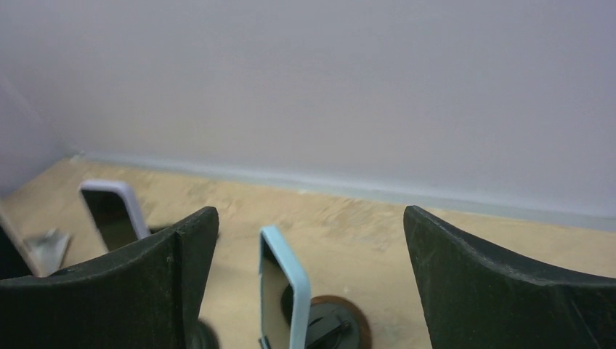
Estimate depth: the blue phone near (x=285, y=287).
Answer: It's roughly 0.216 meters from the lens.
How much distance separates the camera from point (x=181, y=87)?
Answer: It's roughly 0.503 meters from the lens.
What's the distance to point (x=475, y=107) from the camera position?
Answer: Depth: 0.351 meters.
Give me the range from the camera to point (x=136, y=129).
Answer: It's about 0.629 meters away.
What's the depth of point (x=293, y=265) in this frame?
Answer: Estimated at 0.213 meters.
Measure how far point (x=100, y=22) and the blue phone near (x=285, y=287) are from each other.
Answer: The distance is about 0.507 meters.
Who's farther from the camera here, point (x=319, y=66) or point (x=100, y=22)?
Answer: Point (x=100, y=22) is deeper.
